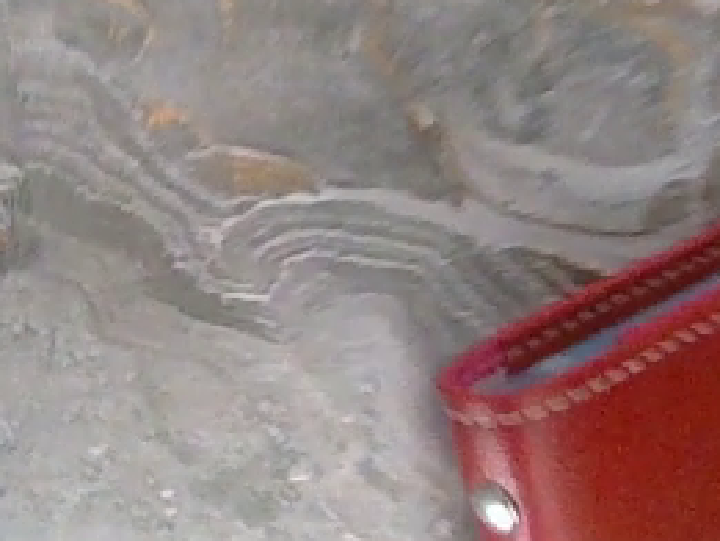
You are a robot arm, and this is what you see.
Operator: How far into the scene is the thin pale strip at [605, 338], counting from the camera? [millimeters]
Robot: 142 mm
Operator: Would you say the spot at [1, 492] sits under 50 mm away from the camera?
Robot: no
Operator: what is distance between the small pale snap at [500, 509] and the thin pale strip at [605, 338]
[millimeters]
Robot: 26 mm
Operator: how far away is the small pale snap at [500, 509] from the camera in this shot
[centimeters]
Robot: 13.6 cm
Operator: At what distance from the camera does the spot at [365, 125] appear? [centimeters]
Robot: 13.6 cm
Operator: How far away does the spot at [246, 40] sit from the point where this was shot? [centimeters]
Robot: 12.7 cm
